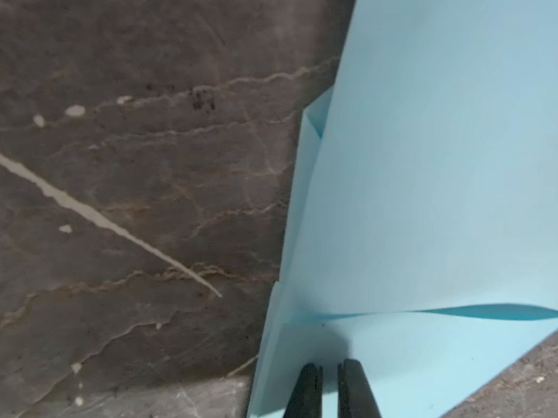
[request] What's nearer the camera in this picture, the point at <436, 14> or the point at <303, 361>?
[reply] point at <436, 14>
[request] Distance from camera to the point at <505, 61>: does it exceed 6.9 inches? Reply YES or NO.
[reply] NO
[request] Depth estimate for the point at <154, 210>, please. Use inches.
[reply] 3.5
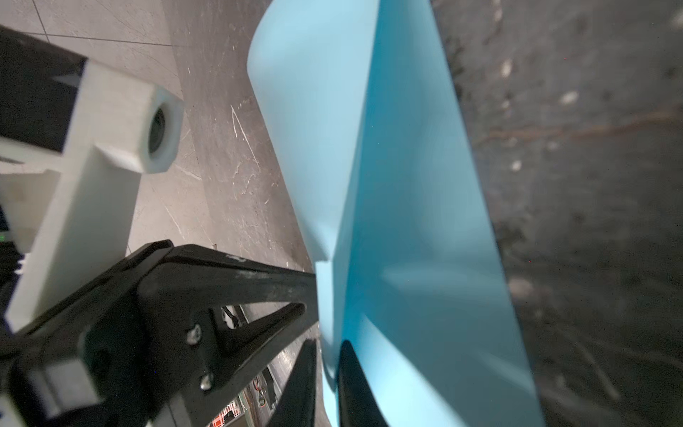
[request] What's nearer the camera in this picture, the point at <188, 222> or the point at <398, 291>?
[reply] point at <398, 291>
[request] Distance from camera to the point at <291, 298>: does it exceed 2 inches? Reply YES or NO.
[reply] YES
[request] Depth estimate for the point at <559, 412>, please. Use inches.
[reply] 2.1
